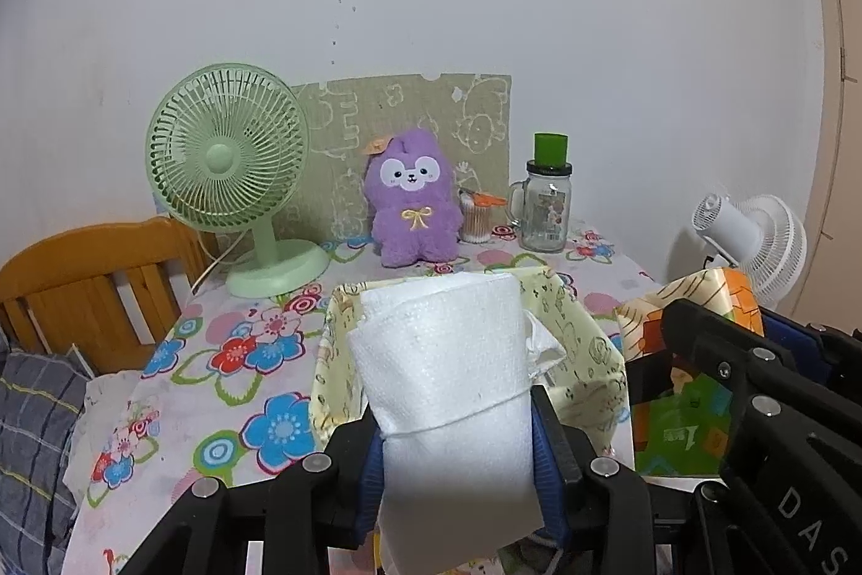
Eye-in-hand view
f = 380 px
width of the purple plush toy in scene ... 125 millimetres
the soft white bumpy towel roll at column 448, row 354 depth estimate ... 94 millimetres
